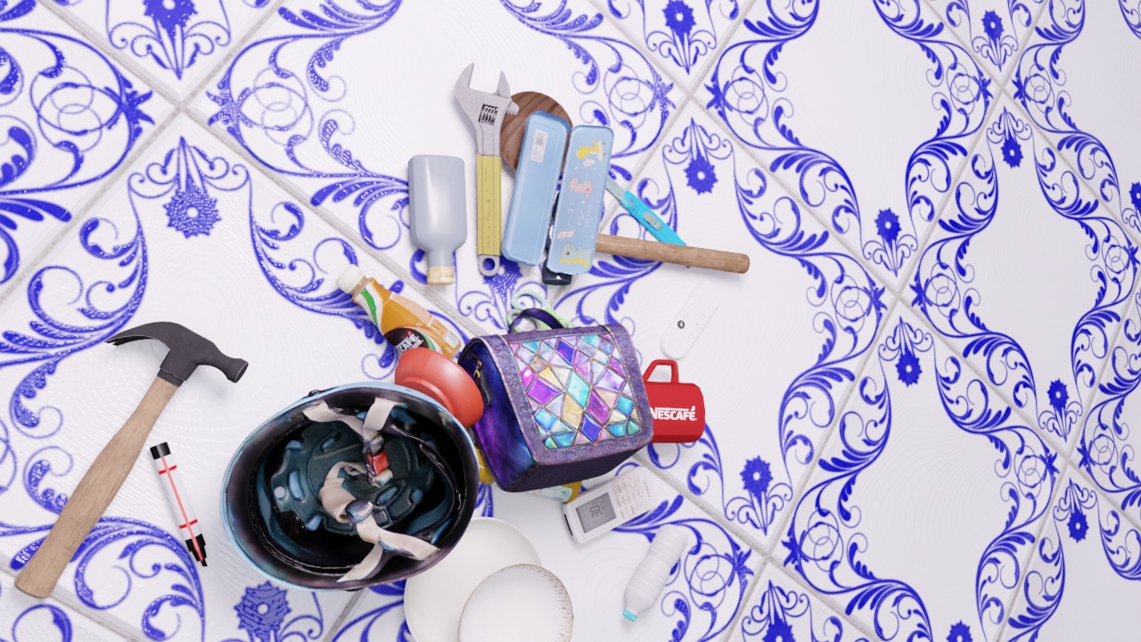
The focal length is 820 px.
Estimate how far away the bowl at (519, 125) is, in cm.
110.8
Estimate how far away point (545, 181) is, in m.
1.060
